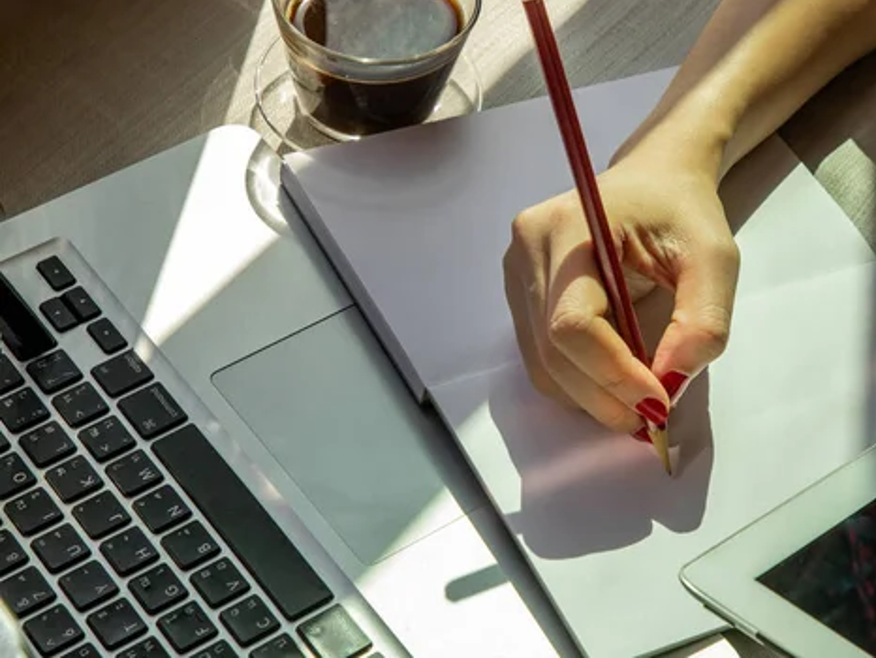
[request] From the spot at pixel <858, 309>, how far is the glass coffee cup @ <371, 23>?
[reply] That's roughly 8.6 inches.
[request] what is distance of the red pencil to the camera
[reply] Somewhere near 29.2 inches.
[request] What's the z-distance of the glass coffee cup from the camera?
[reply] It's about 32.8 inches away.
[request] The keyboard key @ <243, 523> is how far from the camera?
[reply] The keyboard key @ <243, 523> sits about 28.4 inches away.
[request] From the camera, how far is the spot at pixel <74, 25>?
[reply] That's 33.9 inches.
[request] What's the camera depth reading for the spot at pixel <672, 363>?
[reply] Approximately 29.7 inches.
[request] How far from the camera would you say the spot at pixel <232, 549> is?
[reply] Depth: 28.1 inches.
